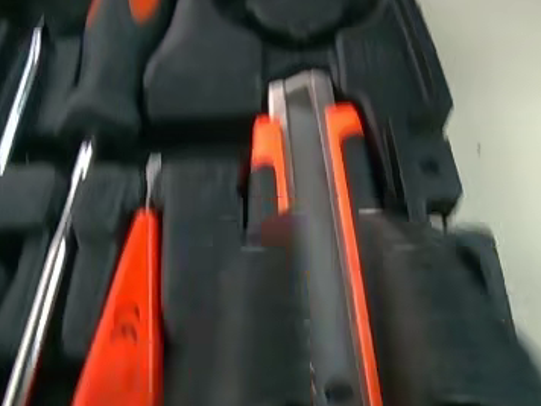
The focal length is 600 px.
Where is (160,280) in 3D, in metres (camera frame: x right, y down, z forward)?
(-0.025, 0.018, 0.137)

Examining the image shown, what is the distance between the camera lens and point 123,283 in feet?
0.444

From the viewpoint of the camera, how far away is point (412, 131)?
0.497 ft

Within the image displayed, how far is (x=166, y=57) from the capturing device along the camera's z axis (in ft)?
0.587

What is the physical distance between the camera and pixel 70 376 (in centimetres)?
13.1

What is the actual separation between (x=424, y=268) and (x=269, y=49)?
0.126 m

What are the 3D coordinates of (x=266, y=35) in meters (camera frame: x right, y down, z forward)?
(-0.001, -0.054, 0.194)

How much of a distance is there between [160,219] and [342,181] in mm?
47

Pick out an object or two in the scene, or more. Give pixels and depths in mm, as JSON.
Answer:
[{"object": "orange tester pen", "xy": [111, 388], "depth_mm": 121}]

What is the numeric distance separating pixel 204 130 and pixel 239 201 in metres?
0.035

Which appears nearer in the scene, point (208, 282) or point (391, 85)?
point (208, 282)

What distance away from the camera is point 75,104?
6.52 inches

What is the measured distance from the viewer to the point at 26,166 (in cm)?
15.7

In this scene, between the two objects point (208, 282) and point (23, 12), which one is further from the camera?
point (23, 12)

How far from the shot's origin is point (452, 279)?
7.7cm

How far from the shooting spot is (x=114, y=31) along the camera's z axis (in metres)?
0.187

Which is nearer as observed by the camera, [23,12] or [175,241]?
[175,241]

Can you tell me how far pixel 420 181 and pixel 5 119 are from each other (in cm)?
12.0
